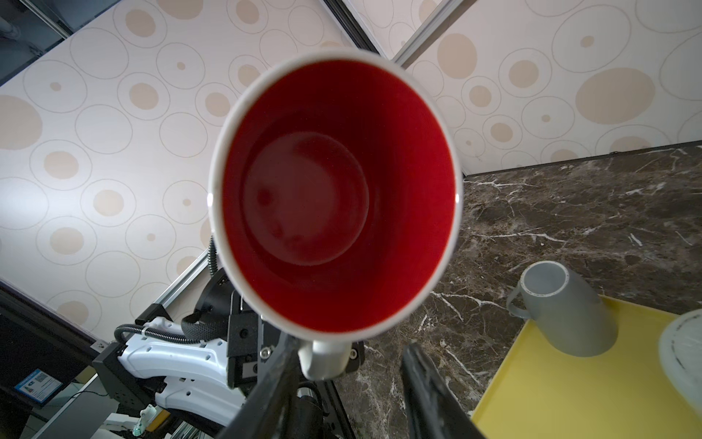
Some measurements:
Q1. What move, in cm along the camera axes (x right, y down, z forward), would bring the gripper's fingertips exactly to the small grey mug?
A1. (26.5, 6.3, 19.5)

